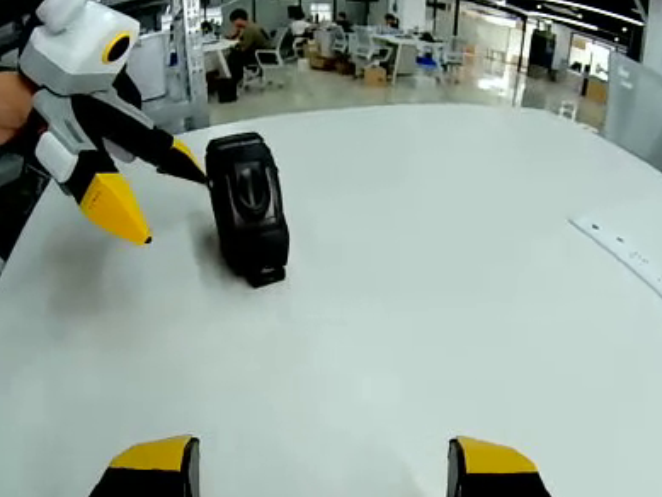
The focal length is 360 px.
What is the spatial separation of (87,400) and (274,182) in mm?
177

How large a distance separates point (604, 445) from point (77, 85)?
0.392 metres

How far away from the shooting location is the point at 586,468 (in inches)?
5.01

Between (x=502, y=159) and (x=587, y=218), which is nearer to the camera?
(x=587, y=218)

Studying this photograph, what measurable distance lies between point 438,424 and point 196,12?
986mm

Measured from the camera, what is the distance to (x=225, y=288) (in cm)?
23.5

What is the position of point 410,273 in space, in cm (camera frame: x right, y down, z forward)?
(5.7, 1.7, 25.2)

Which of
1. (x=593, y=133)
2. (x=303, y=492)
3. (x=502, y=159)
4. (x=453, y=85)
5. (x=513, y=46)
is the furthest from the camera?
(x=513, y=46)

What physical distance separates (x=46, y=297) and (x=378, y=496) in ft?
0.894

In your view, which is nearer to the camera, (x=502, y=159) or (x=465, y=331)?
(x=465, y=331)

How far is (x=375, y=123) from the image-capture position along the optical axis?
54.5cm

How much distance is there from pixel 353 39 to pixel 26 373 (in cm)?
501.3

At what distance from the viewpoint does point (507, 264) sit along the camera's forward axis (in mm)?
264

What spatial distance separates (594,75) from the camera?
425.9cm

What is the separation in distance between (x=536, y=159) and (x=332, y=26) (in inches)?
197.54

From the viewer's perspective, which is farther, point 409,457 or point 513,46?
point 513,46

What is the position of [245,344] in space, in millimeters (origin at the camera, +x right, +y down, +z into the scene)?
(-49, 55, 197)

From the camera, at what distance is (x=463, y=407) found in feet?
0.544

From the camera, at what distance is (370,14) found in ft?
16.635

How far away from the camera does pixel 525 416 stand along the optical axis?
0.159 metres

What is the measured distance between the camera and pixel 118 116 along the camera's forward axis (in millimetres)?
227

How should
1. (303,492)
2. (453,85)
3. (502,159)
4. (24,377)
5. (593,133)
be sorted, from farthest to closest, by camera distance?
(453,85), (593,133), (502,159), (24,377), (303,492)

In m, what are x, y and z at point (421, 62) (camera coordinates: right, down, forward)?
(1.249, -2.585, 4.403)
